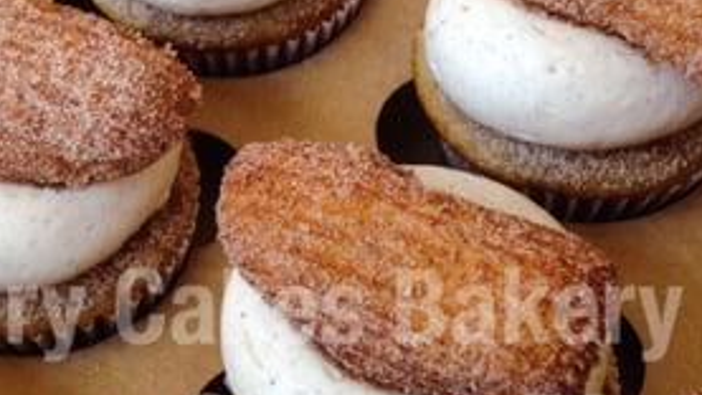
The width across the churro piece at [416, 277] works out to 37 mm.
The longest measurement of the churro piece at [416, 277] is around 73 mm.
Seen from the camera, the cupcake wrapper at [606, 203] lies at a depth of 456 mm.
